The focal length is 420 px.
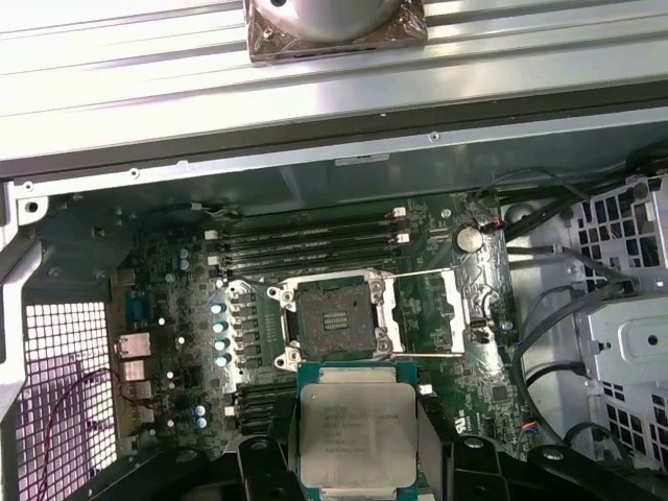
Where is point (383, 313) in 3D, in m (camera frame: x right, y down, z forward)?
(0.040, 0.045, 0.321)

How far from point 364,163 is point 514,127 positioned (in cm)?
8.1

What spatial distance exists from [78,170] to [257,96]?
0.690 feet

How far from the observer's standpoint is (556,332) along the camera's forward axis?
33.8cm

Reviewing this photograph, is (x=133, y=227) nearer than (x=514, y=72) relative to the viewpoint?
Yes

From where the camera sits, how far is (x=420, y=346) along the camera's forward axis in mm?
326

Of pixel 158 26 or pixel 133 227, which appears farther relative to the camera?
pixel 158 26

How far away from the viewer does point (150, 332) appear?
1.012 ft

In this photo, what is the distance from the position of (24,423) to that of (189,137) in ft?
0.560

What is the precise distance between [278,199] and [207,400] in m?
0.167

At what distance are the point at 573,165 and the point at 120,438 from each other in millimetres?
384

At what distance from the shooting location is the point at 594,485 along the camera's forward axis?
95 millimetres

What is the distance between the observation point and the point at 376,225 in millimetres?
332

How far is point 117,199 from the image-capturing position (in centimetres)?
25.2

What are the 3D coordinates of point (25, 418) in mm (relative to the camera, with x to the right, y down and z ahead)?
(-159, 85, 213)

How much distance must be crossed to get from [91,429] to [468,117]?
0.289 meters

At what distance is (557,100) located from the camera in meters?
0.186

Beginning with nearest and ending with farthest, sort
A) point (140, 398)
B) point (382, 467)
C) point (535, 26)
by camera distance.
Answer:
1. point (382, 467)
2. point (140, 398)
3. point (535, 26)

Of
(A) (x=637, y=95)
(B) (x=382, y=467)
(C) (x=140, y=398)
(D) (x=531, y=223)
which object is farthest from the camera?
(D) (x=531, y=223)

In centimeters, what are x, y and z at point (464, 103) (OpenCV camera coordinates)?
(6.1, -6.9, 18.7)

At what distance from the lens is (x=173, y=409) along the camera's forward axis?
1.059ft

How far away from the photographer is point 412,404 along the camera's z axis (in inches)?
6.02

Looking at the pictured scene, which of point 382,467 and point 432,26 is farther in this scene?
point 432,26
